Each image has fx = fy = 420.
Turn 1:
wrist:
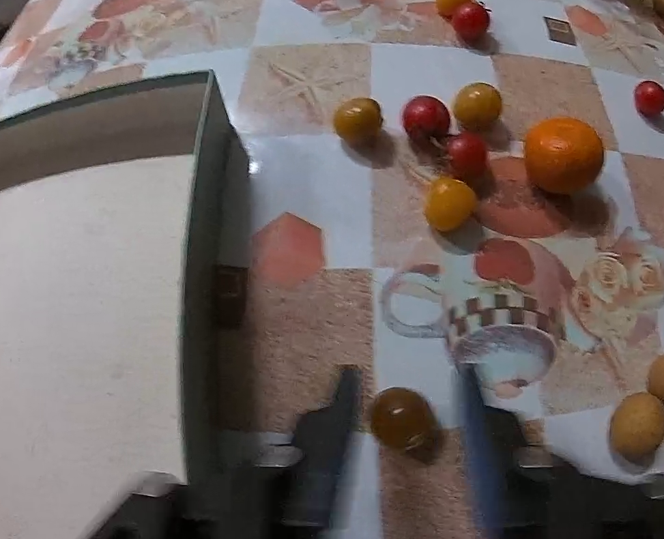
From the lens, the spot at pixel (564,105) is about 18.7 cm away.
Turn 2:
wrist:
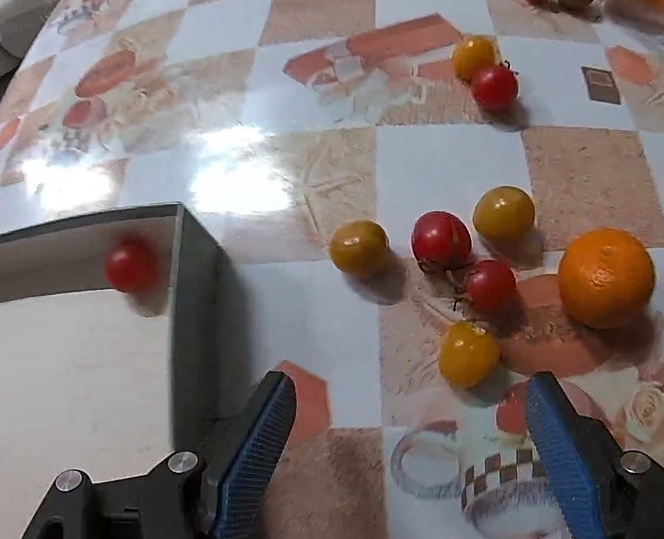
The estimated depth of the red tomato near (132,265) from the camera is 16.0 cm.
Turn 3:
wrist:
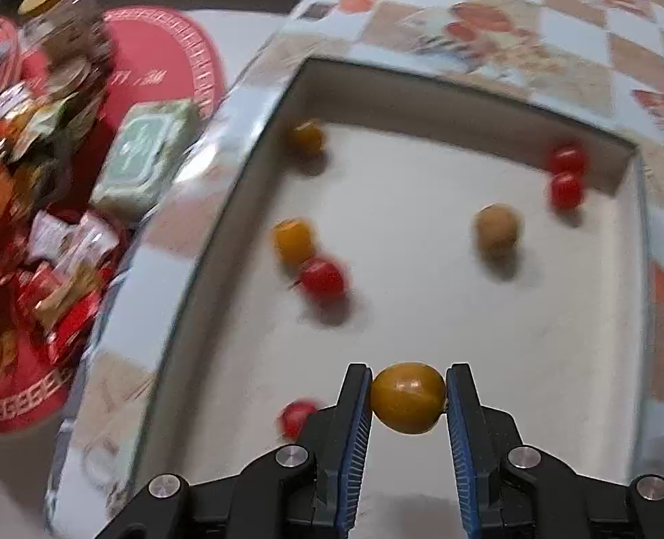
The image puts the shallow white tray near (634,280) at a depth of 17.5 cm.
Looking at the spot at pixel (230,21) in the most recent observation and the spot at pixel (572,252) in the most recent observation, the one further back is the spot at pixel (230,21) in the most recent observation.
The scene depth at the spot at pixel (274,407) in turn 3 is 18.7 cm.
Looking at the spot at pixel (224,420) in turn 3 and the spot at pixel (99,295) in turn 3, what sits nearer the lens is the spot at pixel (224,420) in turn 3.
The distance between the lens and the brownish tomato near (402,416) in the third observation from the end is 13.2 cm.
